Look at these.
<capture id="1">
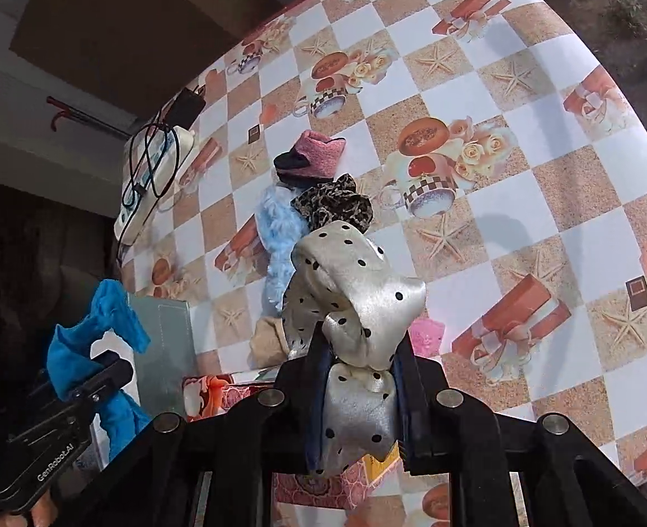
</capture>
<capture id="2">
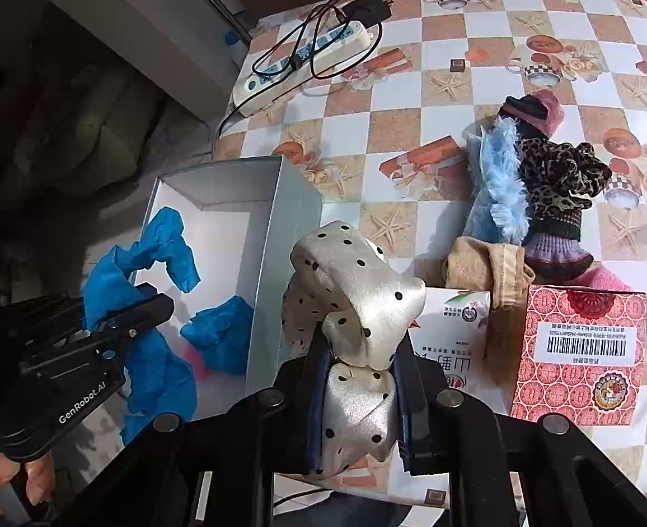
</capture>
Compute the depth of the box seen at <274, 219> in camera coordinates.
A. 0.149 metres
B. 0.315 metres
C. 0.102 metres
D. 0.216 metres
B.
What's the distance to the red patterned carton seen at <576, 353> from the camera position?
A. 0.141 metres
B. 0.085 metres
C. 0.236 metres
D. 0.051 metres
A.
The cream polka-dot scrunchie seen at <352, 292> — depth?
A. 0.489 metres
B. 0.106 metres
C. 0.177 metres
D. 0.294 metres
B.
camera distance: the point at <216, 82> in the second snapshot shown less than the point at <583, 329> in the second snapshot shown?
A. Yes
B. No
B.
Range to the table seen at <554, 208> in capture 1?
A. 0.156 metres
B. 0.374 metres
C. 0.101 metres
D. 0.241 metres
D.
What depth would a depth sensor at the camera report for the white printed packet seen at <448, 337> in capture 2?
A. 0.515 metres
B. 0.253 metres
B.
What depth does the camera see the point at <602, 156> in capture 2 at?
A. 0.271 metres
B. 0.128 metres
A.
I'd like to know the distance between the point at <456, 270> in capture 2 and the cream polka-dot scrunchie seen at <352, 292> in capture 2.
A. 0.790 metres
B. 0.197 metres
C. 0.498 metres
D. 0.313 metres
B.
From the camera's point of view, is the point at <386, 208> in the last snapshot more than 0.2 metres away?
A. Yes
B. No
A.
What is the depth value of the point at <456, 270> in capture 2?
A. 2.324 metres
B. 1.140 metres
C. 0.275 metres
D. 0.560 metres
C.
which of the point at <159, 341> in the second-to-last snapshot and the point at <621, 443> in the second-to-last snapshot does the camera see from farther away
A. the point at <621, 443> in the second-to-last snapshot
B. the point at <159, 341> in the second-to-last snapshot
B.
